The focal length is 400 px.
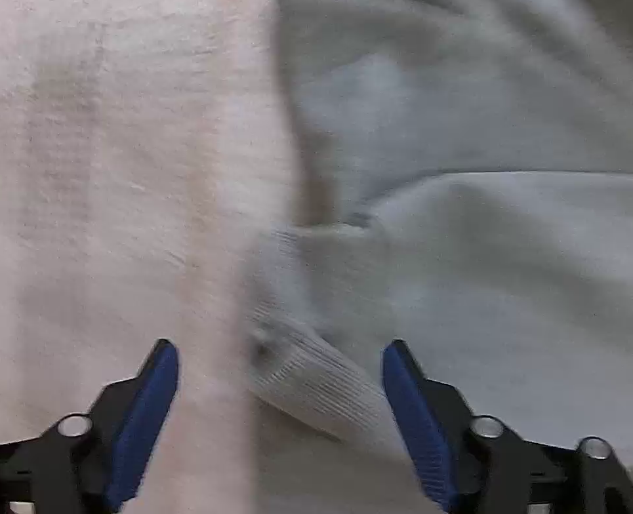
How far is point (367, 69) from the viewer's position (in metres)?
0.151

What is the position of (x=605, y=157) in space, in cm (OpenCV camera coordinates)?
(13.1, -4.3, 14.2)

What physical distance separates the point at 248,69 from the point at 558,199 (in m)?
0.142

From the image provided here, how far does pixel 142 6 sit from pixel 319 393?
7.86 inches

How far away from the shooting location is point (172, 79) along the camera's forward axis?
0.161 meters

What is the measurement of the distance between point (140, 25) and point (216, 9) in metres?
0.041

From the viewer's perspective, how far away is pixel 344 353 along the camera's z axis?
0.518ft

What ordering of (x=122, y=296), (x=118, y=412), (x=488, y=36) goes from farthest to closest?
(x=122, y=296)
(x=488, y=36)
(x=118, y=412)

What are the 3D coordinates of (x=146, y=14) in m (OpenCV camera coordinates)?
(-0.081, -0.120, 0.160)

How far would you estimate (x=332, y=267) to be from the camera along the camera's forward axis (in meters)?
0.158

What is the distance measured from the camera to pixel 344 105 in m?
0.154

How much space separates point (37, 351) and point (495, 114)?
0.850ft

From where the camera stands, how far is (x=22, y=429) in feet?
0.641

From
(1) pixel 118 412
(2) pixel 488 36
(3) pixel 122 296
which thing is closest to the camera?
(1) pixel 118 412

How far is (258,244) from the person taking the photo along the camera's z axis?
16.4 cm

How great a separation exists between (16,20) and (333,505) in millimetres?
336

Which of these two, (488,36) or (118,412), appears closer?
(118,412)

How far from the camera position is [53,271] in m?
0.178

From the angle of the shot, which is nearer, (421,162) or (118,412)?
(118,412)

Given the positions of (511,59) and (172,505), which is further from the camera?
(172,505)

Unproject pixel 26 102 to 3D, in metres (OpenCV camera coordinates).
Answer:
(-0.161, -0.087, 0.171)

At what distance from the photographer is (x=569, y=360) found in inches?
6.10

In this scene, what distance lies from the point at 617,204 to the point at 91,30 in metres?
0.273
